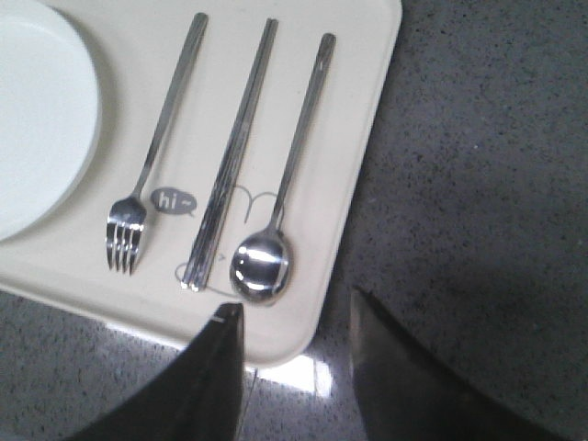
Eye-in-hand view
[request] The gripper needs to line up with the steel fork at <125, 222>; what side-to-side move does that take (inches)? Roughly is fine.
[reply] left by 4
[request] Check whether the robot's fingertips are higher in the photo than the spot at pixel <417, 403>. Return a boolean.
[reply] True
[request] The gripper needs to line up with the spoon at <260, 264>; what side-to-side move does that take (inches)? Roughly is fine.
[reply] left by 1
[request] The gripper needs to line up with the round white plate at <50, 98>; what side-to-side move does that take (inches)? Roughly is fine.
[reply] left by 7
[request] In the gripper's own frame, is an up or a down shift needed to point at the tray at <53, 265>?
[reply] down
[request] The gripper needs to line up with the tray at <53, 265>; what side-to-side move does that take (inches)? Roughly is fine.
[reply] left by 6
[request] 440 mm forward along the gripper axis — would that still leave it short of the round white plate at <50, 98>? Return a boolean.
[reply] False
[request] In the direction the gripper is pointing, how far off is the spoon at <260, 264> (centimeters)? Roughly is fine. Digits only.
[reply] 15
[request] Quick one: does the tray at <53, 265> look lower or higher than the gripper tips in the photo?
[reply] Higher
